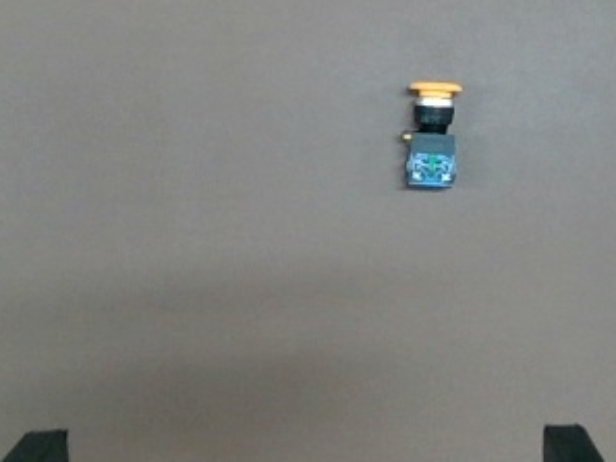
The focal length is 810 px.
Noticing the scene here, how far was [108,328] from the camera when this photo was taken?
0.635m

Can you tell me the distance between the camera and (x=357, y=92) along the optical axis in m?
0.602

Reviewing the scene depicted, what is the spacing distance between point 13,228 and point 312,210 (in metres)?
0.231

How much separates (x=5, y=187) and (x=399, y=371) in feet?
1.096

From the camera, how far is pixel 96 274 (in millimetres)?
632

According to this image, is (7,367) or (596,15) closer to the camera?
(596,15)

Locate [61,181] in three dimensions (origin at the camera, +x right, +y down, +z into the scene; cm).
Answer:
(-18.9, -4.0, 62.9)

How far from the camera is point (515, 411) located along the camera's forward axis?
2.011ft

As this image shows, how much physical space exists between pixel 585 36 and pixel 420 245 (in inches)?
7.97

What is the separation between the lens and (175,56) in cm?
61.3

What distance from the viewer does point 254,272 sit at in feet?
2.038

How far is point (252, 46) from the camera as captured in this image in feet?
1.991

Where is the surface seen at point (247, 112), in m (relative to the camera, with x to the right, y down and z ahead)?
(-0.045, -0.091, 0.612)

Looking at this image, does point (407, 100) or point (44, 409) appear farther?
point (44, 409)

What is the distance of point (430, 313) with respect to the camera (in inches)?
24.10

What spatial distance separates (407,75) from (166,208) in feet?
0.687

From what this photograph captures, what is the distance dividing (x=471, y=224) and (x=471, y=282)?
0.144 ft

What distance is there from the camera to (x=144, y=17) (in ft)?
2.011

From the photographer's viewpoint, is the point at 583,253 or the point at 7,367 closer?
the point at 583,253

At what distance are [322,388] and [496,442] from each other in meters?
0.138

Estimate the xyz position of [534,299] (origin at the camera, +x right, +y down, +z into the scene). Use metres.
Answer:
(0.171, 0.051, 0.604)
